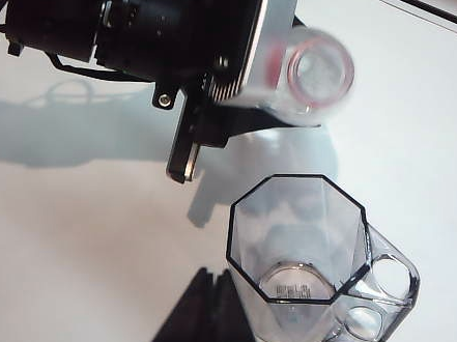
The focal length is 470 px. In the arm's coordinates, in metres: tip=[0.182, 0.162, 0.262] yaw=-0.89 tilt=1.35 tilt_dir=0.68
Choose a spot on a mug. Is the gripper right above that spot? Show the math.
Mug: at (302, 264)
Spot straight below the gripper: below the picture
Offset right in the picture ≈ 0.038 m
Offset up in the picture ≈ 0.125 m
Picture right, in the arm's axes = (cos(yaw), sin(yaw)) = (cos(-0.89), sin(-0.89)) = (0.629, -0.777)
Picture up, in the arm's axes = (-sin(yaw), cos(yaw)) = (0.777, 0.629)
Move = offset right × picture right + offset up × picture up = 0.038 × (0.629, -0.777) + 0.125 × (0.777, 0.629) = (0.121, 0.049) m
New position = tip + move = (0.182, 0.162) + (0.121, 0.049) = (0.303, 0.211) m
Distance to move = √(0.121² + 0.049²) = 0.131 m
Lined up (within 0.02 m)? 0.131 ≥ 0.02, so no
